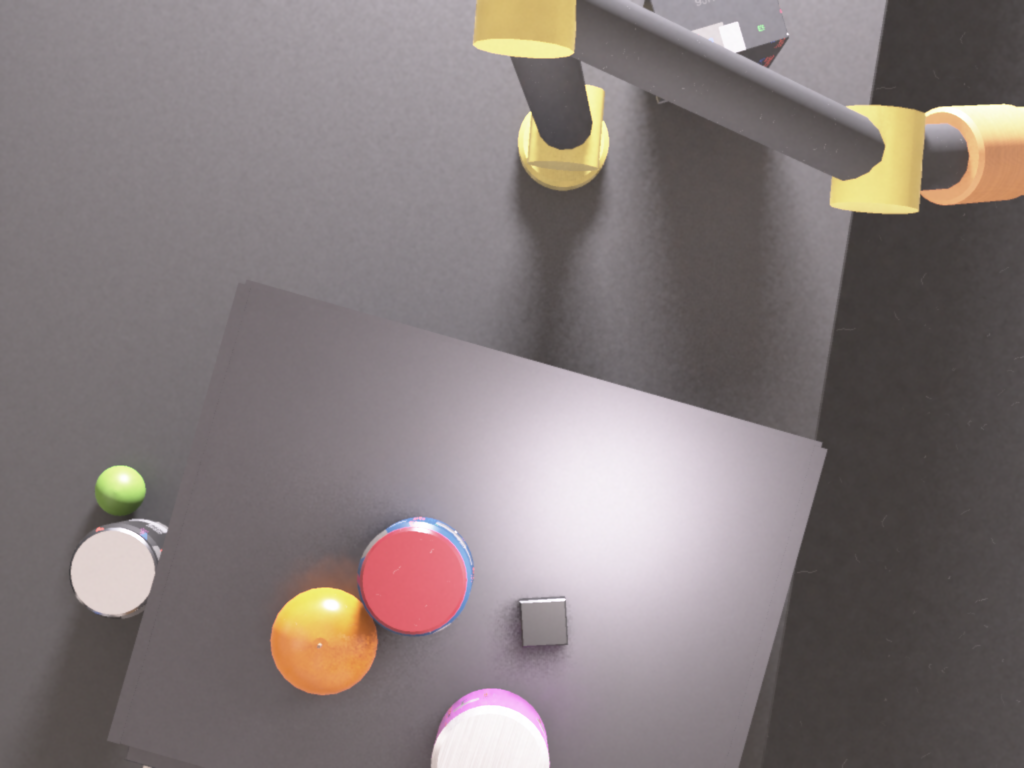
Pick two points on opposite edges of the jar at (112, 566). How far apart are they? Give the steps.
Physical size ≈ 7.8 cm
Edges: (99, 614), (125, 521)
Size in pixels = √((125 − 99)² + (614 − 521)²) = 97 px
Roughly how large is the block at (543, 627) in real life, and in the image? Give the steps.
Physical size ≈ 3.2 cm
Edges: (542, 597), (545, 645)
Size in pixels = √((545 − 542)² + (645 − 597)²) = 48 px
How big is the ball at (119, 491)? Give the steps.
Physical size ≈ 4.2 cm
Edges: (95, 491), (145, 491)
Size in pixels = 145 − 95 = 50 px
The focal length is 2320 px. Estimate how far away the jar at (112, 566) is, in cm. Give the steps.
Depth = focal length × physical size ÷ size in pixels = 2320 × 7.8 ÷ 97 = 186.6 cm
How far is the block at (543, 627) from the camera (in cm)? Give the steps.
Depth = focal length × physical size ÷ size in pixels = 2320 × 3.2 ÷ 48 = 154.7 cm
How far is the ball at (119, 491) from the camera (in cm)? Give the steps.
Depth = focal length × physical size ÷ size in pixels = 2320 × 4.2 ÷ 50 = 194.9 cm
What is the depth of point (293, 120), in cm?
202.1
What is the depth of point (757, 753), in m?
2.01
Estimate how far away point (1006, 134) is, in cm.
158.6
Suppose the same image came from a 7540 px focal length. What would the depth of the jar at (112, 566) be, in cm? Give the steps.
Depth = focal length × physical size ÷ size in pixels = 7540 × 7.8 ÷ 97 = 606.3 cm
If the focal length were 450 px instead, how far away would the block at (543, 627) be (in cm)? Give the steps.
Depth = focal length × physical size ÷ size in pixels = 450 × 3.2 ÷ 48 = 30.0 cm
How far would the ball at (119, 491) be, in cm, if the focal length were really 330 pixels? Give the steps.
Depth = focal length × physical size ÷ size in pixels = 330 × 4.2 ÷ 50 = 27.7 cm
